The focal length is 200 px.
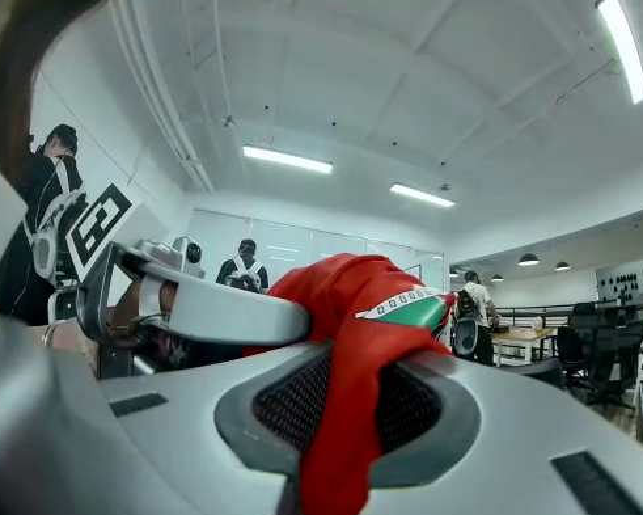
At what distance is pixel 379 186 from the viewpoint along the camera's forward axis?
13.061 feet

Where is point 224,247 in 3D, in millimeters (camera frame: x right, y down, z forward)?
(-1744, -170, 3436)

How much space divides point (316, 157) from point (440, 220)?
340.7cm

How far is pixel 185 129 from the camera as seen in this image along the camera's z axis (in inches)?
103.06

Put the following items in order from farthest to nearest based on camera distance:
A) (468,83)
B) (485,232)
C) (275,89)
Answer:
(485,232)
(275,89)
(468,83)

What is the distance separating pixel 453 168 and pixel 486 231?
1499 millimetres

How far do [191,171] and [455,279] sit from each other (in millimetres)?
7751

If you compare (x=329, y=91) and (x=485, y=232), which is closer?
(x=329, y=91)

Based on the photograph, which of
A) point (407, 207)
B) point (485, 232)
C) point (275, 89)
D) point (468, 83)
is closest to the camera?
point (468, 83)

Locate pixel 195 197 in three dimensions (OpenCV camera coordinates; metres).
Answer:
(-2.434, -1.103, 3.434)

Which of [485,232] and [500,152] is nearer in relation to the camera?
[500,152]

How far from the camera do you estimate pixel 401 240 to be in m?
4.110

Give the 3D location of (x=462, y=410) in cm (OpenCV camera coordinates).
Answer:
(5.8, 6.9, 6.1)

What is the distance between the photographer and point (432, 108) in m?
2.112

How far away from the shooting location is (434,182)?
138.84 inches

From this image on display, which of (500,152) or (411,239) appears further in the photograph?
(411,239)

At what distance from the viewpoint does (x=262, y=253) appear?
3.554 metres

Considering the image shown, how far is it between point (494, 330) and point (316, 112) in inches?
168.56

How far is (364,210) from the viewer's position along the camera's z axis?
4.044 metres

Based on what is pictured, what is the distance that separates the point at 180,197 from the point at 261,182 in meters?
1.575

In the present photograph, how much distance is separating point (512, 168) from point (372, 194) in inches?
119.56

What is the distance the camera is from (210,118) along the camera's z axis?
245.0 cm

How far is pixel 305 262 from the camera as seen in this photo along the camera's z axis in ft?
12.058
